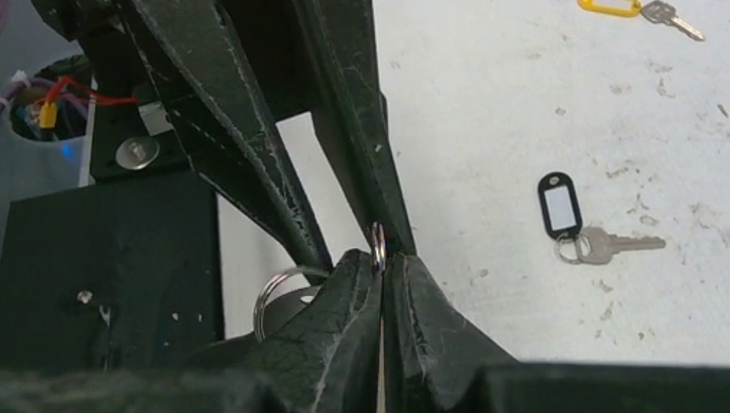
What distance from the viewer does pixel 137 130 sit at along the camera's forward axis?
446 mm

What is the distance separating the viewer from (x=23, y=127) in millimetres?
469

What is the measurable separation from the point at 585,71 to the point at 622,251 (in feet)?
0.500

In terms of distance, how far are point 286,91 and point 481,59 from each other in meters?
0.296

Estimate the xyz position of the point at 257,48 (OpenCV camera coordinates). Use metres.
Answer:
(-0.032, -0.048, 0.189)

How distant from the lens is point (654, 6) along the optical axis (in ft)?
1.574

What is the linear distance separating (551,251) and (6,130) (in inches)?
15.64

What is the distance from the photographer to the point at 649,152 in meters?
0.400

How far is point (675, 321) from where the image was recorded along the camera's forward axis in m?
0.333

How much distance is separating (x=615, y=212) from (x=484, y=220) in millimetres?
80

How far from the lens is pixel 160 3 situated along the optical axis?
5.82 inches

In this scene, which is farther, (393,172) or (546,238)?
(546,238)

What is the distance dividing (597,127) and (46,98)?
38.5 cm

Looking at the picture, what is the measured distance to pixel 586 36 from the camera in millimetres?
468

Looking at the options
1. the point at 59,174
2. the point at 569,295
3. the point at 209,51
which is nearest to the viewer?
the point at 209,51

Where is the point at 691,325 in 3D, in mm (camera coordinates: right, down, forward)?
(177, 64, 331)

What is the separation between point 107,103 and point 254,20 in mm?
319

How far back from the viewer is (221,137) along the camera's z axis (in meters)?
0.174

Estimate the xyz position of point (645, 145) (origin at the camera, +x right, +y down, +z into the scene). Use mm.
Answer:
(186, -41, 404)

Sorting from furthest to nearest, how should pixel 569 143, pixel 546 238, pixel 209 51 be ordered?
pixel 569 143 → pixel 546 238 → pixel 209 51

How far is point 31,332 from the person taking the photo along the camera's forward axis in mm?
370

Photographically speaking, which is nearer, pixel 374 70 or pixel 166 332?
pixel 374 70

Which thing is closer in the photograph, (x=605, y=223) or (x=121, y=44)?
(x=605, y=223)
